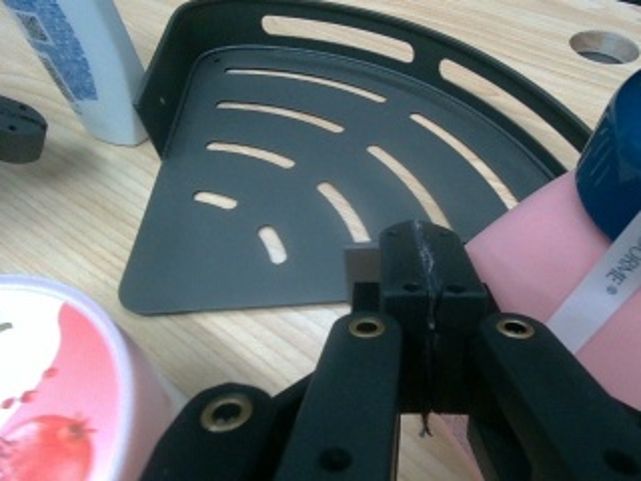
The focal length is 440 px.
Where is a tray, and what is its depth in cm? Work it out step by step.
Pixel: (315, 133)
Opposite edges: (161, 157), (551, 157)
Apparent size = 551 - 161 = 390 px
Real size ≈ 21.9 cm
Depth = focal length * real size / apparent size = 440 * 21.9 / 390 = 24.7 cm
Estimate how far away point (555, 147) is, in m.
0.252
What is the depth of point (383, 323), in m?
0.074
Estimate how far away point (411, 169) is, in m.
0.241
